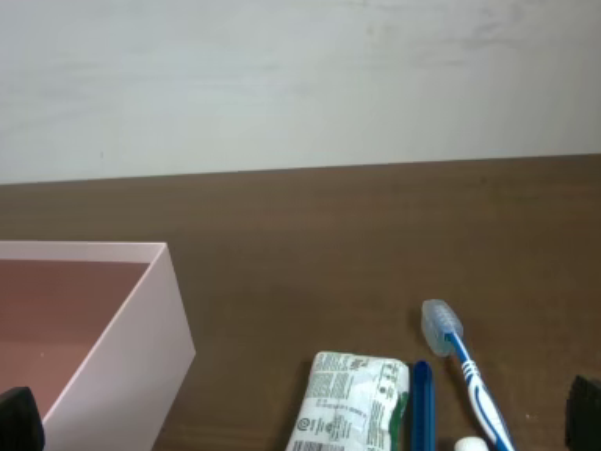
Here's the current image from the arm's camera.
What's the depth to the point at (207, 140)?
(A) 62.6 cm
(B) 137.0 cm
A
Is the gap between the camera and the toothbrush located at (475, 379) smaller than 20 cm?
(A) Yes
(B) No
B
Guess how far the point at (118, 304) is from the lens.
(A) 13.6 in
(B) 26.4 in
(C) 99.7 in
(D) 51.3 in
A
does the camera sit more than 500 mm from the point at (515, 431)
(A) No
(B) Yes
A
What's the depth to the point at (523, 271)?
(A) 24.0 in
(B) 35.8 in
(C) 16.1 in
C
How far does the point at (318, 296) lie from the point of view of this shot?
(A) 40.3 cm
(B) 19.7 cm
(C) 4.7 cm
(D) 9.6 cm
A
